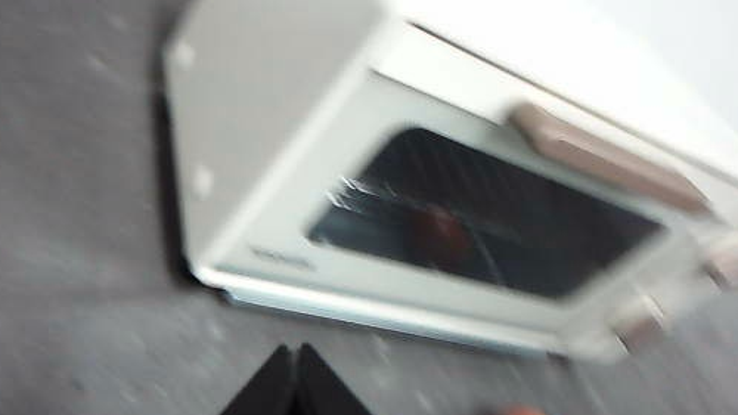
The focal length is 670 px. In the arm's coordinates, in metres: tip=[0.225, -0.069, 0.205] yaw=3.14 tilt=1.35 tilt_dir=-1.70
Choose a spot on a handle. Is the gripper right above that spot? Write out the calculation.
Handle: at (558, 141)
Spot straight below the gripper: below the image
Error right in the image ≈ 0.119 m
Error up in the image ≈ 0.162 m
Image right, in the arm's axes = (cos(yaw), sin(yaw)) = (cos(3.14), sin(3.14)) = (-1.000, 0.002)
Image up, in the arm's axes = (-sin(yaw), cos(yaw)) = (-0.002, -1.000)
Move = error right · image right + error up · image up = 0.119 · (-1.000, 0.002) + 0.162 · (-0.002, -1.000) = (-0.119, -0.162) m
New position = tip + move = (0.225, -0.069) + (-0.119, -0.162) = (0.106, -0.231) m
Distance to move = √((-0.119)² + (-0.162)²) = 0.201 m
Lined up (within 0.02 m)? 0.201 ≥ 0.02, so no
